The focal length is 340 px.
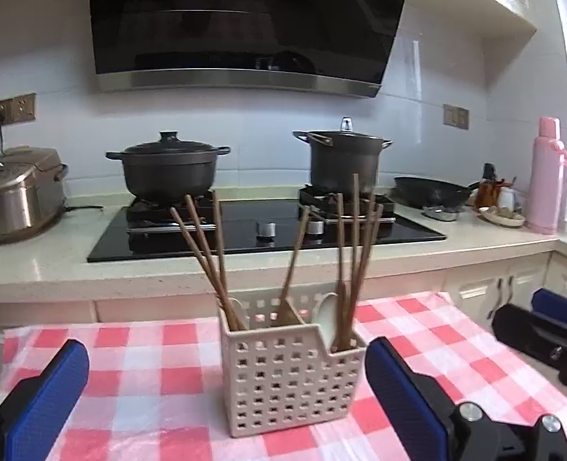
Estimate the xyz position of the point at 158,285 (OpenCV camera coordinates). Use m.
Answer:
(-0.196, 0.086, 0.501)

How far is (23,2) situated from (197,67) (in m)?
0.710

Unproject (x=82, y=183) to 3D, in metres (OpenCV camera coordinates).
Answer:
(-0.642, -0.163, 0.944)

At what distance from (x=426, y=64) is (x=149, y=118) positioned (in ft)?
3.687

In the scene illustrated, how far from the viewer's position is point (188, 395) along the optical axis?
0.374m

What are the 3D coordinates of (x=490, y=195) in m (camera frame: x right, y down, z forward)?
(0.795, -0.139, 1.099)

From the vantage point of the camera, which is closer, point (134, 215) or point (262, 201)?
point (134, 215)

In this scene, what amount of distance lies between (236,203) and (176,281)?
51.2 cm

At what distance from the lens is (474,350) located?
48.2cm

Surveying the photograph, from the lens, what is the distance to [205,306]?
0.551 meters

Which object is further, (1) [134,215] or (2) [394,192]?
(2) [394,192]

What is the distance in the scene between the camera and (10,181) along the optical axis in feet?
1.823

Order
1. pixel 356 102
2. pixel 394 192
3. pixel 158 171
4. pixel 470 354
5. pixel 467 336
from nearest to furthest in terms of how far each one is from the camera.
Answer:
pixel 470 354
pixel 467 336
pixel 158 171
pixel 356 102
pixel 394 192

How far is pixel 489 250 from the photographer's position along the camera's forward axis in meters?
0.732

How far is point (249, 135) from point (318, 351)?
0.900m

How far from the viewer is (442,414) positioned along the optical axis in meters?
0.073

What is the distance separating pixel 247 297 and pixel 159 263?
259 millimetres

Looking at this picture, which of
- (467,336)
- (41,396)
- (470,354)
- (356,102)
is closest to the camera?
(41,396)

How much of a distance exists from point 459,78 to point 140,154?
54.95 inches

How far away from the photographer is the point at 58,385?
7.8 centimetres

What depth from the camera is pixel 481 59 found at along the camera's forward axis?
1297 millimetres

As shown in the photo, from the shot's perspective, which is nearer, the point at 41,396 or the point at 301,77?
the point at 41,396

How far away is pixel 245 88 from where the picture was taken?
1.035m
